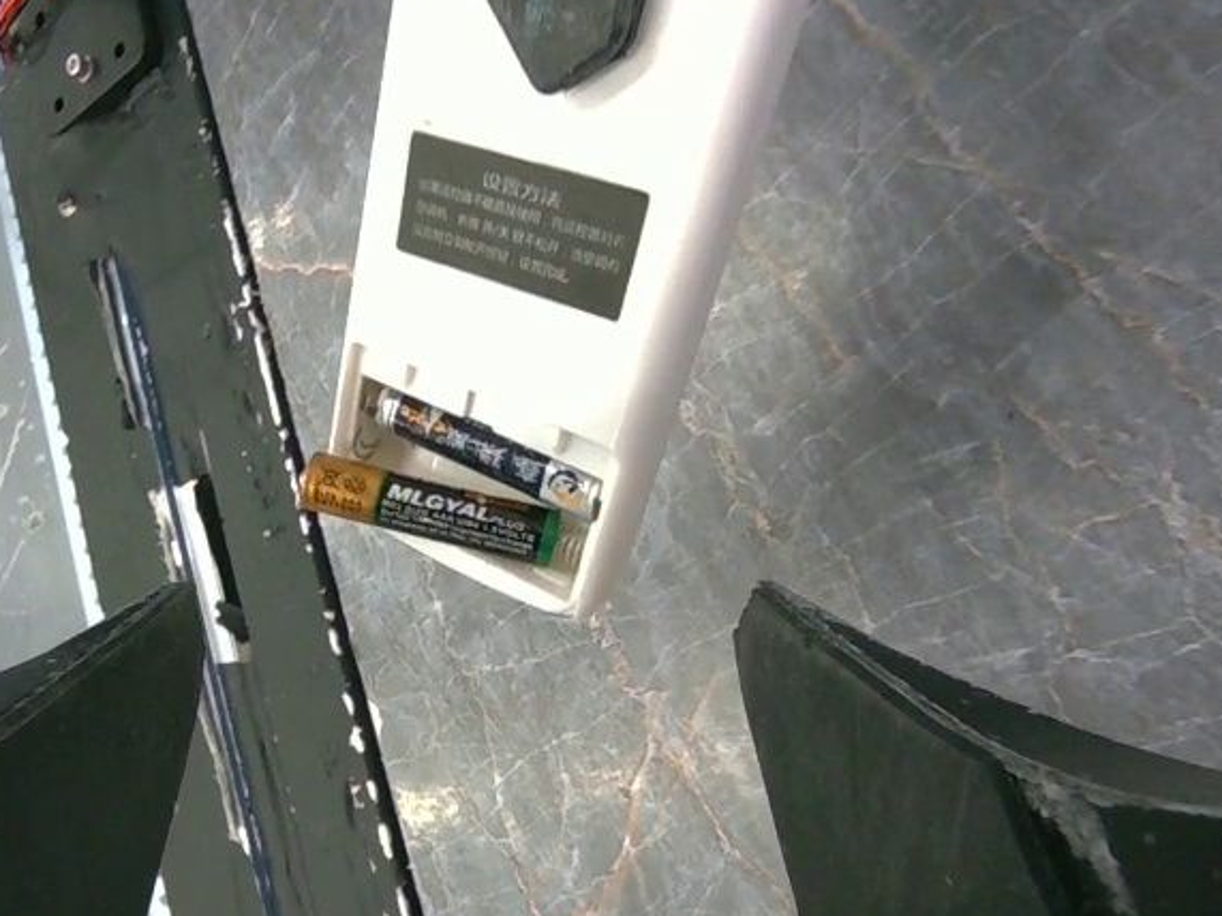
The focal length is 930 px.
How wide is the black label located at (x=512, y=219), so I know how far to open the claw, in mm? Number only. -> 16
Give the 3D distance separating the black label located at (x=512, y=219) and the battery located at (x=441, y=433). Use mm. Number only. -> 37
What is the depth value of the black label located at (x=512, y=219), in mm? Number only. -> 125
